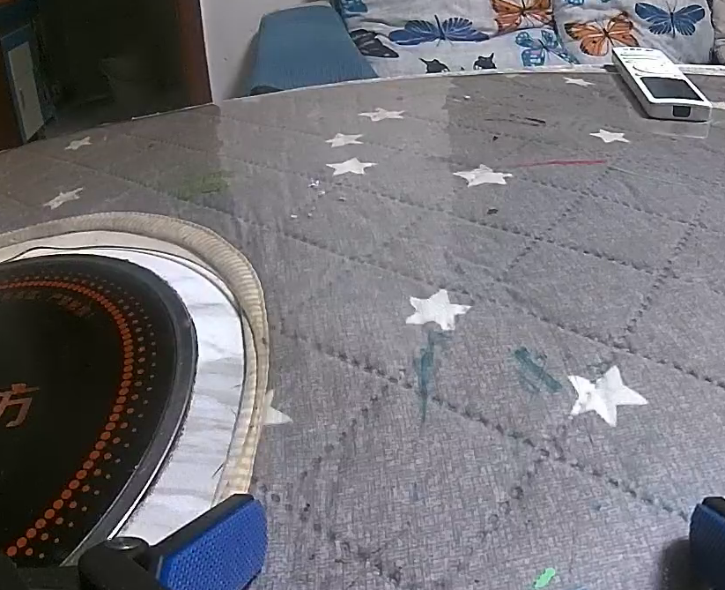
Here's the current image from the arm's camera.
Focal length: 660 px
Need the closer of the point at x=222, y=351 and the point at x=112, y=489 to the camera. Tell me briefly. The point at x=112, y=489 is nearer.
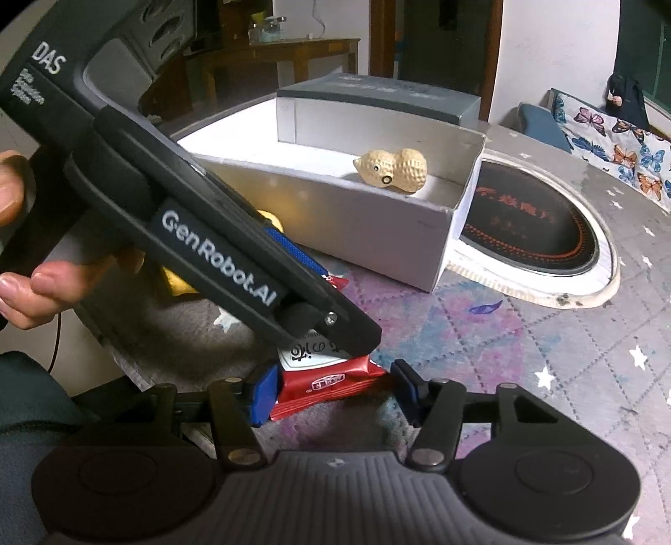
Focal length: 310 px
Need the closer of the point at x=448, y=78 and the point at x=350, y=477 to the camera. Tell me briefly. The point at x=350, y=477 is nearer.
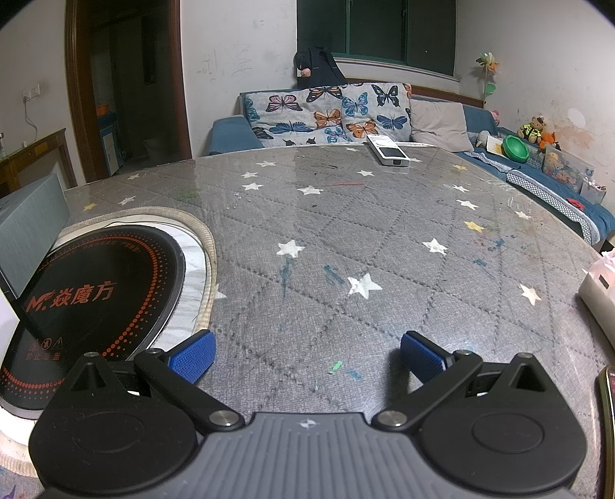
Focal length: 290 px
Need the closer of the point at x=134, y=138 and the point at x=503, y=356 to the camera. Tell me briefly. The point at x=503, y=356 is nearer.
